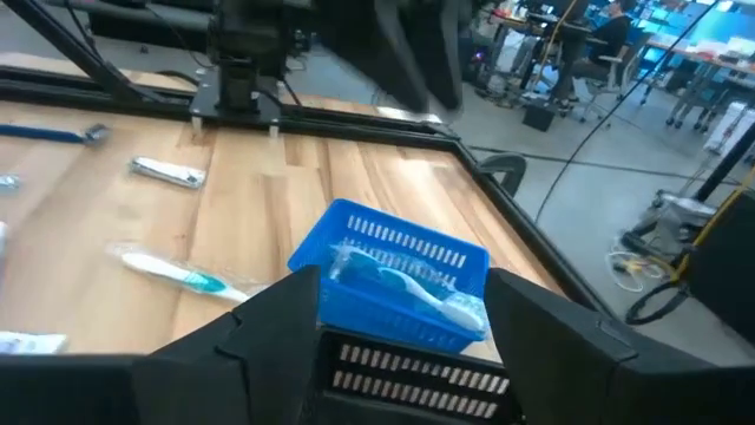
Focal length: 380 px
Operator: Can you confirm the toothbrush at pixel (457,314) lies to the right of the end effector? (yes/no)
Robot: yes
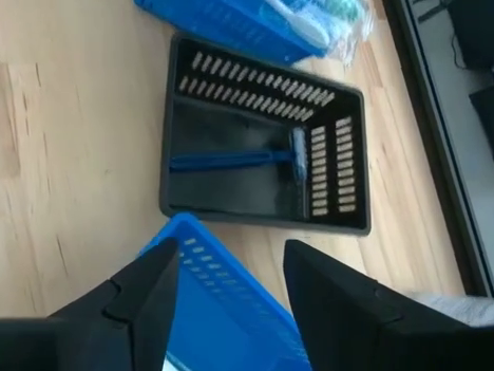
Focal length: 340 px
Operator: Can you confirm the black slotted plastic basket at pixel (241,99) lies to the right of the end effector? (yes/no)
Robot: yes
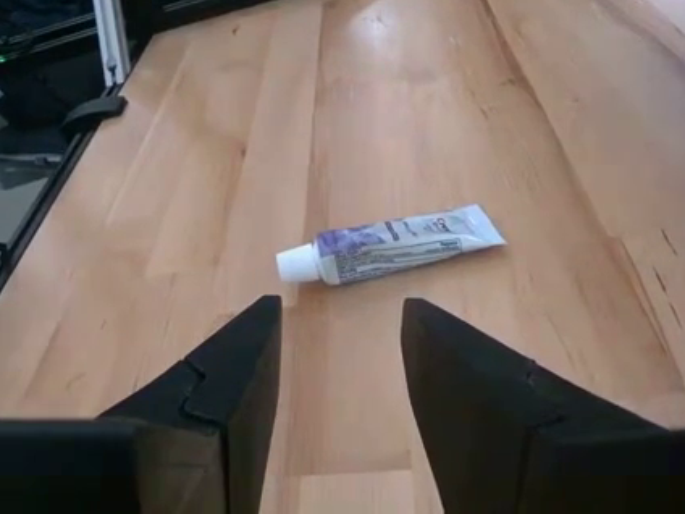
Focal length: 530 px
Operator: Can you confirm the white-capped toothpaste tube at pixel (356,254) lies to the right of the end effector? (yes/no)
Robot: yes
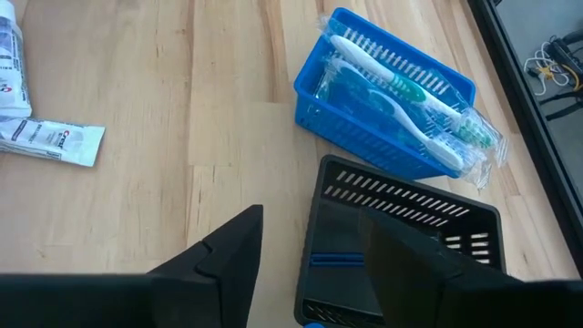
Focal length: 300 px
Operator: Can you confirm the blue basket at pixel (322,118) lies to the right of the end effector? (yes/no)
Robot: yes
